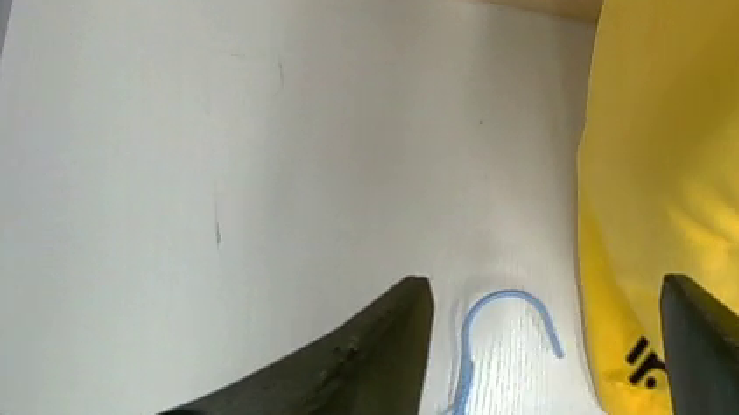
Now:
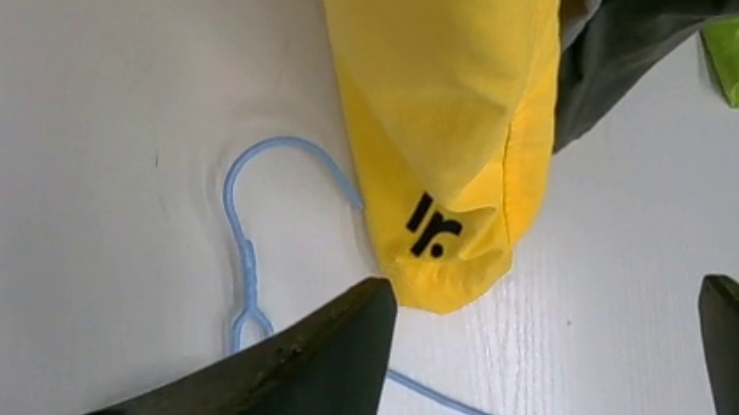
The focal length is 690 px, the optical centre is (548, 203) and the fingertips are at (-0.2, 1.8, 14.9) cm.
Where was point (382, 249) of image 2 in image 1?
[603, 375]
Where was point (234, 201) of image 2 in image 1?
[470, 330]
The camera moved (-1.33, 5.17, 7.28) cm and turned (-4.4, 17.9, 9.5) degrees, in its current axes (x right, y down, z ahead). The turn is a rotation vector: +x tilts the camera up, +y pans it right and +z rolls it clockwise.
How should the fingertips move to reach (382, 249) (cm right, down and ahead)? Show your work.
Match in image 1: (603, 375)
Lens distortion: small
With the camera's turn undone = (603, 375) rotated by (4.4, -17.9, -9.5) degrees = (410, 329)
Parallax in y = 329 - 249 = 80 px
Pixels from centre = 329 - 203 = 126 px
Depth = (focal length * move down - pixels from centre * move ahead) / parallax = (690 * 5.17 - 126 * 7.28) / 80 = (3567.3 - 917.28) / 80 = 2650.02 / 80 = 33.1 cm
Right of the camera = (x - centre x) * depth / focal length = (382 - 548) * 33.1 / 690 = -8.0 cm
Down from the camera = (y - centre y) * depth / focal length = (249 - 203) * 33.1 / 690 = 2.2 cm
Offset = (right, down, depth) - fingertips = (-8.0, 2.2, 33.1) - (-0.2, 1.8, 14.9) = (-7.8, 0.4, 18.2) cm
Between the fingers? no
